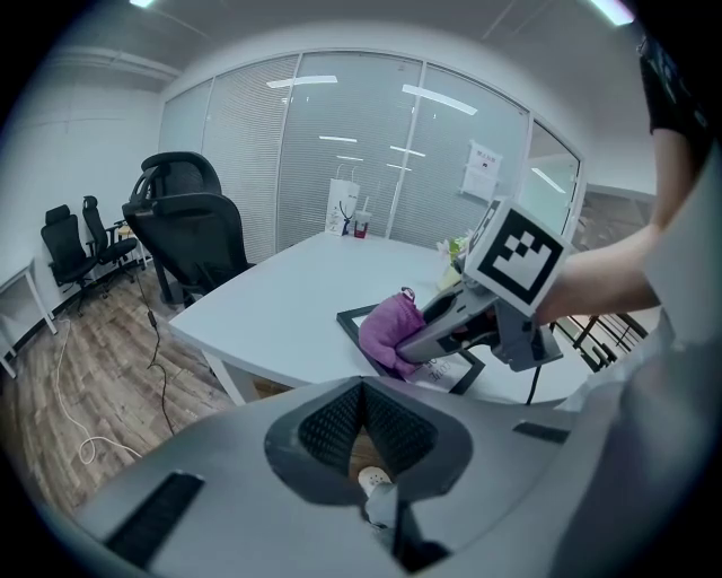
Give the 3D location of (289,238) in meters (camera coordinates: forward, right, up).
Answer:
(1.599, -0.708, 0.528)

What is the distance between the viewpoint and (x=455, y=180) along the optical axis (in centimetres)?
118.8

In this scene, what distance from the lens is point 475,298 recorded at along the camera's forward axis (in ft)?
0.44

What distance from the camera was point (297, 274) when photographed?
0.40m

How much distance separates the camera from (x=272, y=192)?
1.38m

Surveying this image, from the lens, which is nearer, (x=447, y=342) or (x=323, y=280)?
(x=447, y=342)

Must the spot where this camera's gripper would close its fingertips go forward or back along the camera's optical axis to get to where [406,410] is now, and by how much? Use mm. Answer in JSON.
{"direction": "back", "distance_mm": 45}

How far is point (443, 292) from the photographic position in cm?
21.0

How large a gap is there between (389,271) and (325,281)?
0.746 feet

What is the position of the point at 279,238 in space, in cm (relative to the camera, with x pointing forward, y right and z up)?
(160.4, -82.3, 53.6)

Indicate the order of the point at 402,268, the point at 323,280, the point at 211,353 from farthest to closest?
the point at 402,268 > the point at 323,280 > the point at 211,353

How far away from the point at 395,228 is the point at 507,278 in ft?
4.86

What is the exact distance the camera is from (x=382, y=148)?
115.5 cm

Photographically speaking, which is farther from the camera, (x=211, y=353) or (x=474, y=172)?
(x=474, y=172)

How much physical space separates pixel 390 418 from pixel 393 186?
1.57 metres

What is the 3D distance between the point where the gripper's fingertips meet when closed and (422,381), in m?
0.12

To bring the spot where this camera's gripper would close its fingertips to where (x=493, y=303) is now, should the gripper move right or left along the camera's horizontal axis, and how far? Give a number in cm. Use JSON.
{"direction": "right", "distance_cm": 9.3}

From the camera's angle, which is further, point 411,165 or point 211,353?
point 411,165

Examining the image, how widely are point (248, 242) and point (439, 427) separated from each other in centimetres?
211.0

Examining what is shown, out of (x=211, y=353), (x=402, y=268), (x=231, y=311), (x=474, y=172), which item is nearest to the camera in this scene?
(x=211, y=353)

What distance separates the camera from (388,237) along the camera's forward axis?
1.49 metres

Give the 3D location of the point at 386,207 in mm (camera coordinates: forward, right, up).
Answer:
(1381, 230, 731)

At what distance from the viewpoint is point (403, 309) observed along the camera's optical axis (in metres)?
0.19

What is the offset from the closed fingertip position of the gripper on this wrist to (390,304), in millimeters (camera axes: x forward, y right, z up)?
(89, 29, 38)

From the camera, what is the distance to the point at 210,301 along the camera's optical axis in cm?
24.8

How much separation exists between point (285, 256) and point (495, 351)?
532 mm

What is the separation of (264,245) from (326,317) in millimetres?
1746
